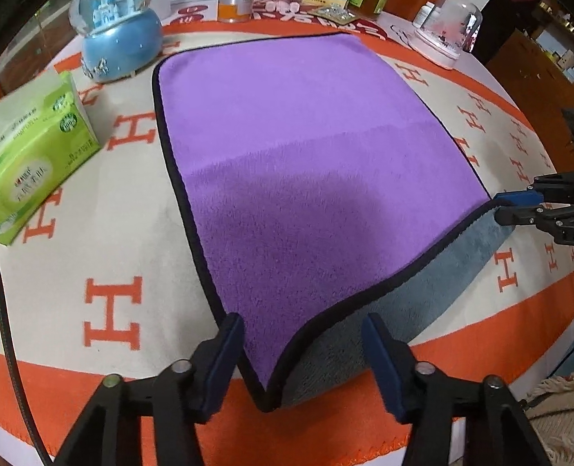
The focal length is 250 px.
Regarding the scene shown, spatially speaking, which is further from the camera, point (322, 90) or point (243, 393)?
point (322, 90)

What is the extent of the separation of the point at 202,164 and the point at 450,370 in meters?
0.24

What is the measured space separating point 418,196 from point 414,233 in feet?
0.12

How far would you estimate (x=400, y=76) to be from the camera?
0.28m

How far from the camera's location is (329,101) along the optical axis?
0.21m

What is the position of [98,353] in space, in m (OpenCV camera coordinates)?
(-0.121, 0.072, 0.112)

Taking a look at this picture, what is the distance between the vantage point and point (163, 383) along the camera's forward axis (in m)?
0.06

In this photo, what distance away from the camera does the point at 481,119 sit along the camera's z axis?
11.67 inches

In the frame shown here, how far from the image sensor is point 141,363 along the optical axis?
0.12 metres

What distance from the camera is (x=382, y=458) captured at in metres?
0.11

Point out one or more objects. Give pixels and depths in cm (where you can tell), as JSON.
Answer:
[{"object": "blue snow globe", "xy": [118, 40]}, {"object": "green tissue pack", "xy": [28, 158]}, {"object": "purple towel", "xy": [310, 150], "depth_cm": 18.4}]

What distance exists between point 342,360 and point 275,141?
15.4cm

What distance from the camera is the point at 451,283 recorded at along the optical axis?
0.15 metres

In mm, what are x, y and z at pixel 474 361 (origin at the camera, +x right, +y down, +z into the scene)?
(157, 105, 146)

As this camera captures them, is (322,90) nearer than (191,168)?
No

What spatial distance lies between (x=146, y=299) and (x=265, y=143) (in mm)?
135

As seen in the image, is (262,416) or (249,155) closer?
(262,416)

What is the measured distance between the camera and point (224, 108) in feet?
0.61
